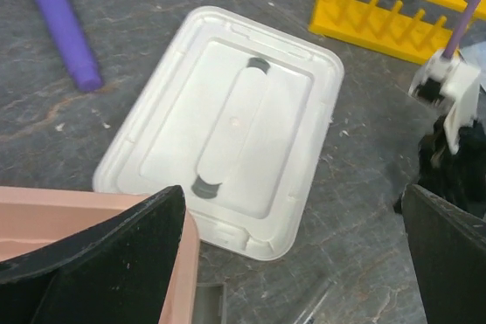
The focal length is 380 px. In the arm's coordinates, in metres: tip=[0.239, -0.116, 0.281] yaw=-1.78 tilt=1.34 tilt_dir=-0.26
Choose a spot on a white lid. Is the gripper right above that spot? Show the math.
White lid: pixel (221, 135)
Going straight down, the gripper lands at: (240, 278)
Error right in the picture: about -0.031 m
Error up in the picture: about 0.161 m
Picture right, in the arm's axes = (cos(yaw), sin(yaw)) = (cos(-1.78), sin(-1.78)) = (-0.208, -0.978)
Picture up, in the arm's axes = (-sin(yaw), cos(yaw)) = (0.978, -0.208)
Move = error right * picture right + error up * picture up = -0.031 * (-0.208, -0.978) + 0.161 * (0.978, -0.208) = (0.164, -0.003) m
New position = tip + move = (0.239, -0.116) + (0.164, -0.003) = (0.403, -0.119) m
Distance to move = sqrt(0.164^2 + (-0.003)^2) = 0.164 m
Lined up (within 0.02 m)? 0.164 >= 0.02, so no
